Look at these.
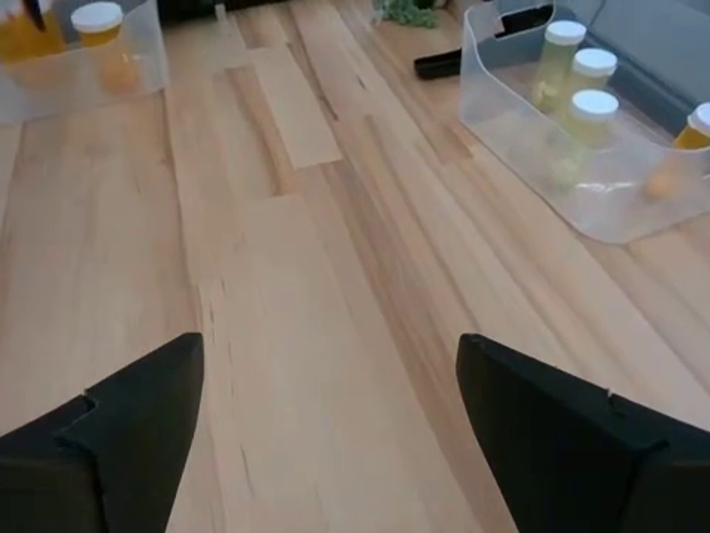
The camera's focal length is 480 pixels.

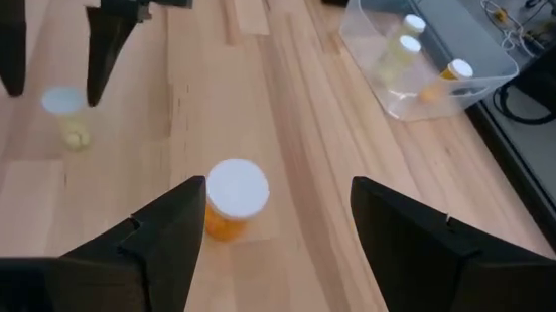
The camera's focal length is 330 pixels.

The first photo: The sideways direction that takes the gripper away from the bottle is left.
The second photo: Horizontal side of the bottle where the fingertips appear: left
